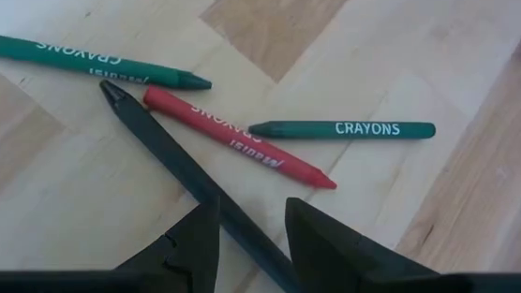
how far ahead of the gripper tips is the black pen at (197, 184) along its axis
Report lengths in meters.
0.011
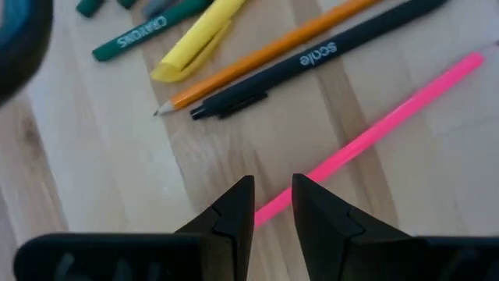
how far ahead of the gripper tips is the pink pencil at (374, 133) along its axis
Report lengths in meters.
0.025
